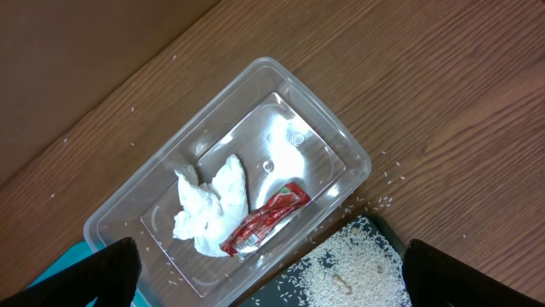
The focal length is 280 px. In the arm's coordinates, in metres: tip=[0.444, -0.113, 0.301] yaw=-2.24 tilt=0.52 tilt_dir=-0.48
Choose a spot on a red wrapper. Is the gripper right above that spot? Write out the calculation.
Red wrapper: at (290, 199)
Where the gripper would land: (294, 194)
Error right in the image ≈ -0.004 m
Error up in the image ≈ -0.007 m
Image right, in the arm's axes = (cos(yaw), sin(yaw)) = (cos(-2.24), sin(-2.24)) = (-0.620, -0.784)
Image up, in the arm's axes = (-sin(yaw), cos(yaw)) = (0.784, -0.620)
Move = error right × image right + error up × image up = -0.004 × (-0.620, -0.784) + (-0.007) × (0.784, -0.620) = (-0.003, 0.007) m
New position = tip + move = (0.444, -0.113) + (-0.003, 0.007) = (0.441, -0.106) m
Distance to move = √((-0.003)² + 0.007²) = 0.008 m
Lined up (within 0.02 m)? 0.008 < 0.02, so yes
